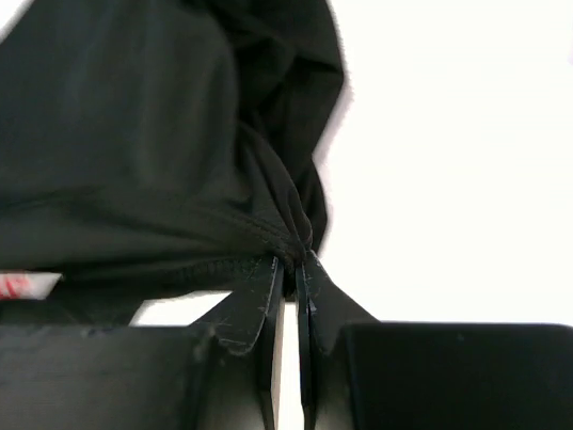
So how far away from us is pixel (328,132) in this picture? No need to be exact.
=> 24 cm.
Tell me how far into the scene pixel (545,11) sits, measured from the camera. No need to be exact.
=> 22 cm.
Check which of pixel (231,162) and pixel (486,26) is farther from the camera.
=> Pixel (486,26).
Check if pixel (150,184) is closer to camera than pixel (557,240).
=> Yes.
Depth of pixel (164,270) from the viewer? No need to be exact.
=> 20 cm.
